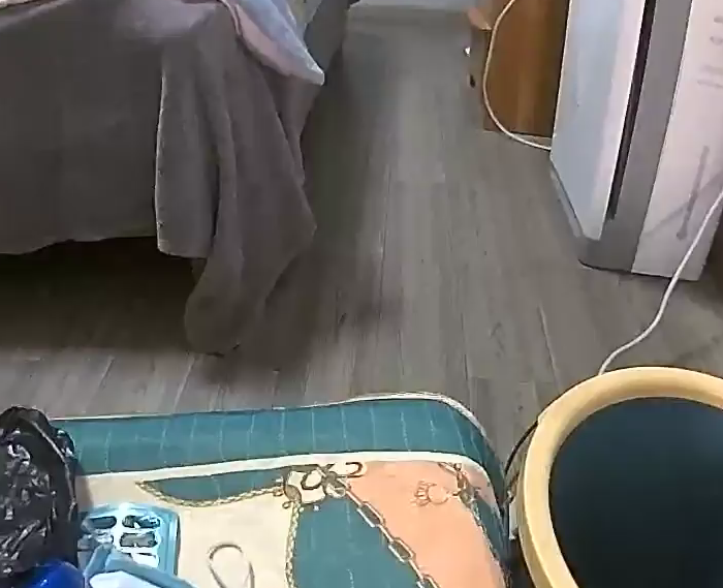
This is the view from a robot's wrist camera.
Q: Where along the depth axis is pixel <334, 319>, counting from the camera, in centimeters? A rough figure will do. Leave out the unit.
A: 89
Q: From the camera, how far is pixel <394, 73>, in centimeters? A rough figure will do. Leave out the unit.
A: 206
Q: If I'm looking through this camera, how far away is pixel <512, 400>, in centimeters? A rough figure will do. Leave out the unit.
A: 76
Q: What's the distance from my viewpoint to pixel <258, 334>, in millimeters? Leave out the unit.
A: 861
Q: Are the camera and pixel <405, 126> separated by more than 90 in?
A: No.
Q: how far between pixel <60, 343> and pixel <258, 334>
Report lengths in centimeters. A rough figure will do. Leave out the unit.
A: 29
